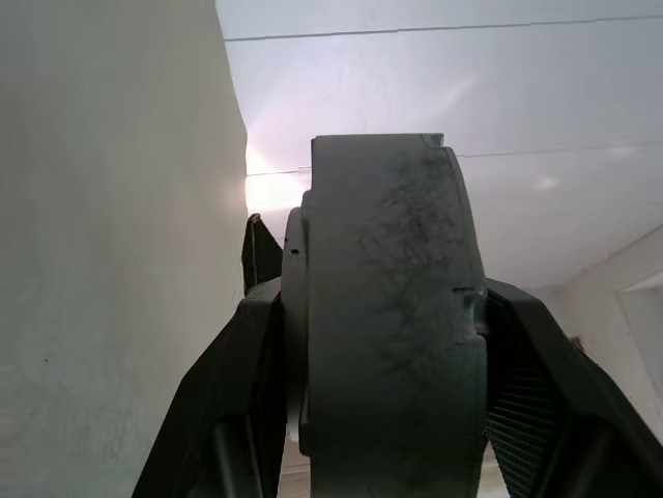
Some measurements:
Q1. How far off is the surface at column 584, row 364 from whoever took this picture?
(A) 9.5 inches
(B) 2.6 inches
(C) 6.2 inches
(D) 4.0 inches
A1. (B) 2.6 inches

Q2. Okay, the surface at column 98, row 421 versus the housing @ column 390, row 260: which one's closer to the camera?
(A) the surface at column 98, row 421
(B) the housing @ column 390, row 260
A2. (B) the housing @ column 390, row 260

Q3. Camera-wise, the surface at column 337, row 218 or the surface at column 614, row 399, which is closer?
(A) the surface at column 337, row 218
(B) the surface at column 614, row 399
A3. (B) the surface at column 614, row 399

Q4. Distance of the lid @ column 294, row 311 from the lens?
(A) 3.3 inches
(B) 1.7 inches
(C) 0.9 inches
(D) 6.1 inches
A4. (A) 3.3 inches

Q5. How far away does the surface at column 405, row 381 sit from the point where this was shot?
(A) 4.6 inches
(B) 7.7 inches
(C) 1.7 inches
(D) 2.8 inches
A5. (D) 2.8 inches

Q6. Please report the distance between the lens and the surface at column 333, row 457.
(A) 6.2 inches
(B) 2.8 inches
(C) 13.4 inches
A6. (B) 2.8 inches

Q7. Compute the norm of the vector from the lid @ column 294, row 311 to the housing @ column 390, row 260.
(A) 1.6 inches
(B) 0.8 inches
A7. (B) 0.8 inches

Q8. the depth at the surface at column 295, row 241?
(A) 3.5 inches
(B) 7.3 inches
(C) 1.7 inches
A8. (A) 3.5 inches

